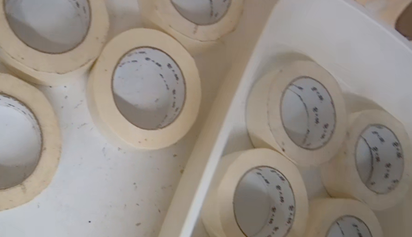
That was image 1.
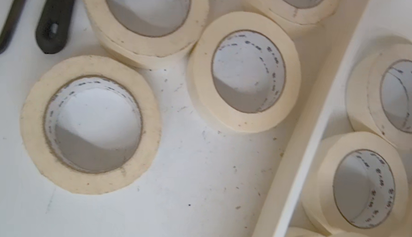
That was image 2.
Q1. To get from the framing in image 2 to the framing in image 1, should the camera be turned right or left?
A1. right

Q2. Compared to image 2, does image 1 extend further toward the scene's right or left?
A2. right

